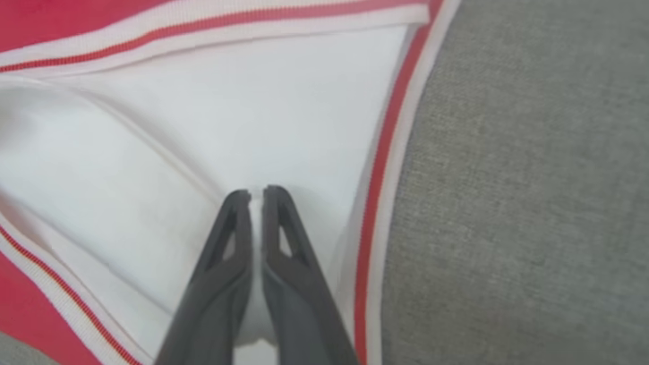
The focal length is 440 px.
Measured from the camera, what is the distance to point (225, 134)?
123 millimetres

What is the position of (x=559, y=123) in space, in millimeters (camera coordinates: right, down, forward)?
(58, -15, 120)

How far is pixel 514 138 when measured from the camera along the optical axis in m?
0.122

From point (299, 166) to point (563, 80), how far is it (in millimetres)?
70

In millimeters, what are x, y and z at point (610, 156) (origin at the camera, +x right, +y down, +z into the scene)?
(69, -7, 119)

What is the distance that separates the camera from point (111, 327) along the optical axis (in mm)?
135

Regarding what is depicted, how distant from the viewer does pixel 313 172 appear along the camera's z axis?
121 millimetres

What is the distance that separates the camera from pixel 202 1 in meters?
0.120

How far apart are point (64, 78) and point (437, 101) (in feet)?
0.367

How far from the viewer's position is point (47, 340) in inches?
5.51

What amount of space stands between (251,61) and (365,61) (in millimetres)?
31

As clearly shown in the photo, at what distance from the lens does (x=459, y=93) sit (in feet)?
0.403

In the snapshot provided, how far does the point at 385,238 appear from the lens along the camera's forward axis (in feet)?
0.407

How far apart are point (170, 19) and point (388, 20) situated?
0.202 feet

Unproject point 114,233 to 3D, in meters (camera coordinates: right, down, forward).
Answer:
(-0.058, 0.014, 0.116)

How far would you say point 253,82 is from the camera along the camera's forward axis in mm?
123

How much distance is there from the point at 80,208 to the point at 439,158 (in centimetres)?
9.9

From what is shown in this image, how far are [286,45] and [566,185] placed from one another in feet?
0.261
